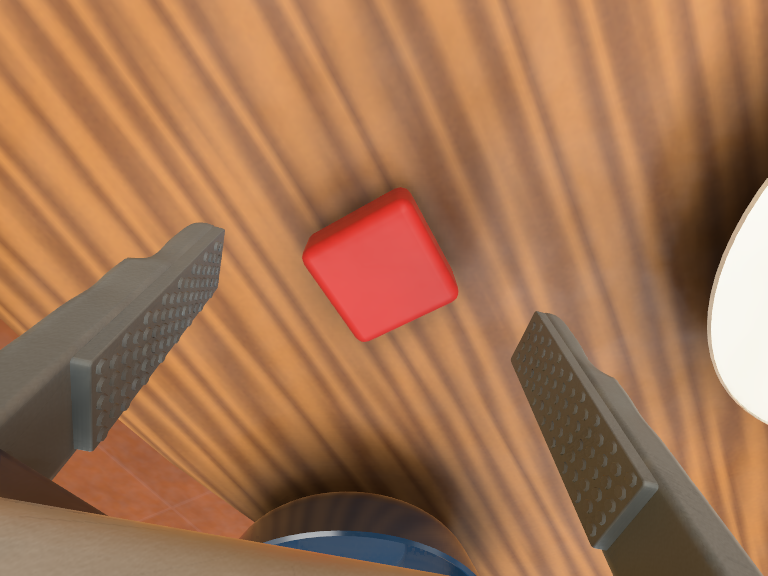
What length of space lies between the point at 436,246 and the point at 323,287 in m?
0.049

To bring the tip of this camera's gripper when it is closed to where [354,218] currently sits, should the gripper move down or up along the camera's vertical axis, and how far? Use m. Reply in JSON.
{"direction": "up", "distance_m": 0.032}

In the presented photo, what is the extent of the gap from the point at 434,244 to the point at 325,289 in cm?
4.8

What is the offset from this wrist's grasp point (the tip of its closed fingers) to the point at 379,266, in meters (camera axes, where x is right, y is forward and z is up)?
(0.000, 0.025, 0.012)

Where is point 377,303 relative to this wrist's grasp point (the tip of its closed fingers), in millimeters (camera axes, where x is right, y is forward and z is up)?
(-1, 32, -2)

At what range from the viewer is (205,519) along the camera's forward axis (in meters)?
1.494

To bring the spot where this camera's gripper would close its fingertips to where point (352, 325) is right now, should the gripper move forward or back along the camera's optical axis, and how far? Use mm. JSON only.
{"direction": "forward", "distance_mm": 38}

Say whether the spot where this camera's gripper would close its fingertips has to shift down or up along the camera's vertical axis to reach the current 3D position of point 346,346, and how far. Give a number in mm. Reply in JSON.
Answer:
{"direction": "down", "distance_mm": 26}

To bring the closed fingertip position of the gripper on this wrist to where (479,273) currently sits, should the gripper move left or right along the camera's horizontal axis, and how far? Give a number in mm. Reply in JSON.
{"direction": "right", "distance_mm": 46}

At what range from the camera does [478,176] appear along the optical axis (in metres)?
0.181

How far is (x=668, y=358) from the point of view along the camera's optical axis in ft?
0.732

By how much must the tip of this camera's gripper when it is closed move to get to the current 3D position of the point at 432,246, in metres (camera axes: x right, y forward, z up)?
(0.021, 0.023, 0.020)

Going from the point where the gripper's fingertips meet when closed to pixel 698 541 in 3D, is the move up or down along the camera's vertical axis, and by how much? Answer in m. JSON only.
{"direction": "down", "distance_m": 0.041}

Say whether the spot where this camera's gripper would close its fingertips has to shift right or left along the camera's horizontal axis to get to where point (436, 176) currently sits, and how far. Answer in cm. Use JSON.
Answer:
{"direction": "right", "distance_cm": 2.4}

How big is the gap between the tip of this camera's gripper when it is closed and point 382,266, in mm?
28

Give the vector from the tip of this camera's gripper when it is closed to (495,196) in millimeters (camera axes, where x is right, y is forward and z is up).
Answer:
(49, 38, 43)

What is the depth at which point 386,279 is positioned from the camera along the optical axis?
0.174m

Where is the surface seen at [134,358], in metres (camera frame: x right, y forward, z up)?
(-0.052, 0.090, -0.015)

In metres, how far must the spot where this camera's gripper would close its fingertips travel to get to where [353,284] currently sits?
0.031

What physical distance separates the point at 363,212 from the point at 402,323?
1.94 inches
